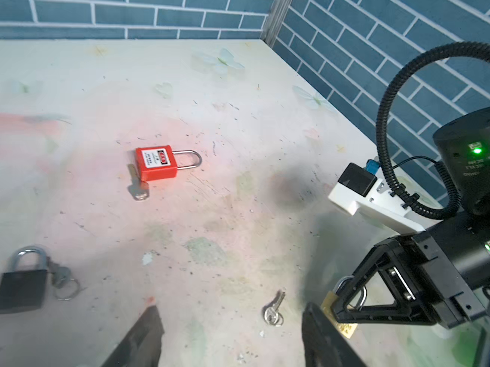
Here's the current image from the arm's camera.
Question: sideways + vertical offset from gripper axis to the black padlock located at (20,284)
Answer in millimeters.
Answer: 172mm left; 84mm down

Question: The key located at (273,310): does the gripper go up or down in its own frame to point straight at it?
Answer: down

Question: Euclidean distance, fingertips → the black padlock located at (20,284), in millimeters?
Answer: 210mm

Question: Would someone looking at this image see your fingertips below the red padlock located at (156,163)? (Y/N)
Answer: Y

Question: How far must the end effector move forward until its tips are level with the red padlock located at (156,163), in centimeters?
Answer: 22.7cm

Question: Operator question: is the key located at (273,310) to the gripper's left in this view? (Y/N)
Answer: N

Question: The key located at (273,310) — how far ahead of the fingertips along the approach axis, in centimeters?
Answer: 11.9cm

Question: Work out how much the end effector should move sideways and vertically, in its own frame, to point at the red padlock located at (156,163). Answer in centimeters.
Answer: 8.9cm left; 4.7cm down

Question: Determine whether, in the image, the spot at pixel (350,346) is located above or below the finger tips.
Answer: below

